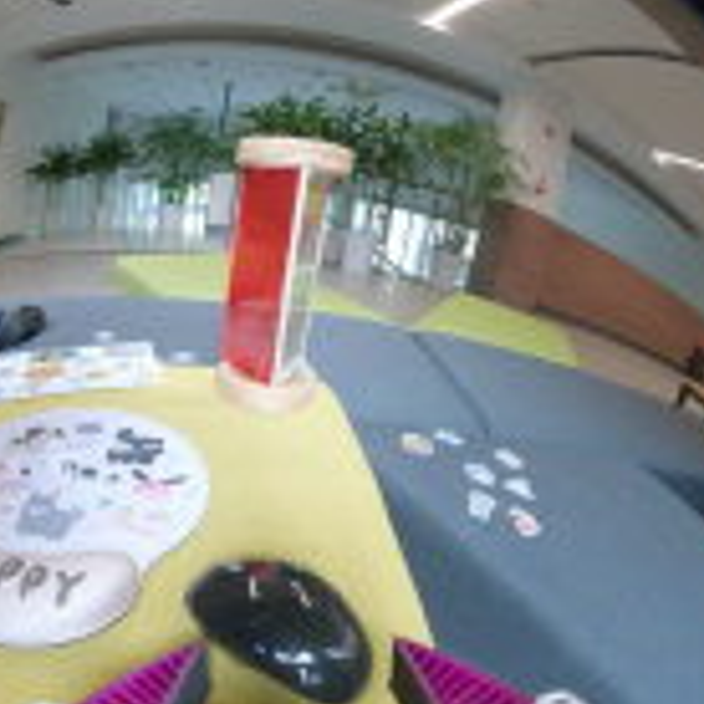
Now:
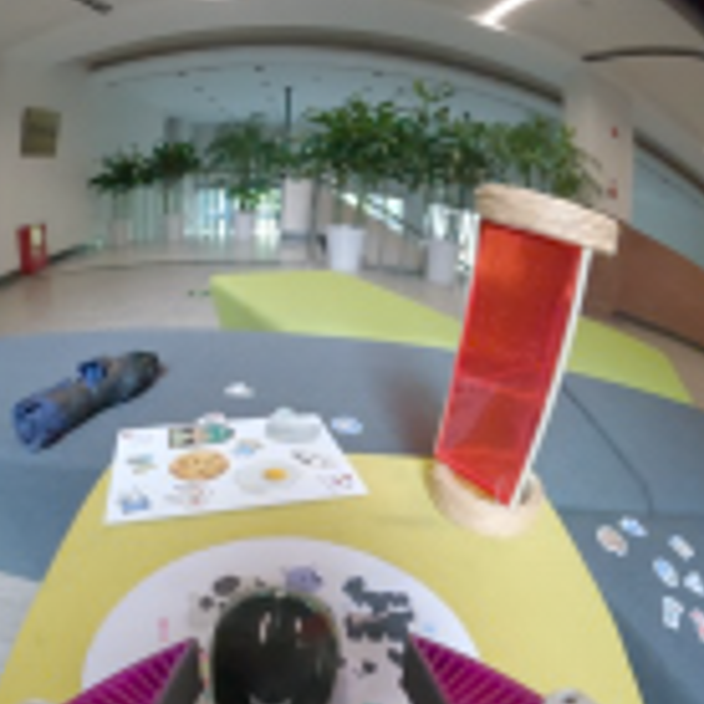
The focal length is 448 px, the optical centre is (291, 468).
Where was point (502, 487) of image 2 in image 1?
[262, 369]
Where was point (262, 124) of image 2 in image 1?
[197, 119]
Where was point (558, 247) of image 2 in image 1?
[286, 173]
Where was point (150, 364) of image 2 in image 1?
[36, 317]
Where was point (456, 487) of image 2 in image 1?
[232, 376]
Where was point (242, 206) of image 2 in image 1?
[170, 198]
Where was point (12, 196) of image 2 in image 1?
out of view
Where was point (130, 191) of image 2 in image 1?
[63, 181]
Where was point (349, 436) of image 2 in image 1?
[182, 363]
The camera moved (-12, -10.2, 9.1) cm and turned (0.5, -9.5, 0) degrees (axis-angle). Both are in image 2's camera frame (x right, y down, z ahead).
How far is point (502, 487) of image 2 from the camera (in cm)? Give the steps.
In image 1: (262, 369)
Lens distortion: too large to triangulate
Depth by eye ~ 31.5 cm
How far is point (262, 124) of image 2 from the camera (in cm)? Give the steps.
In image 1: (197, 119)
Lens distortion: too large to triangulate
Depth by eye ~ 462.3 cm
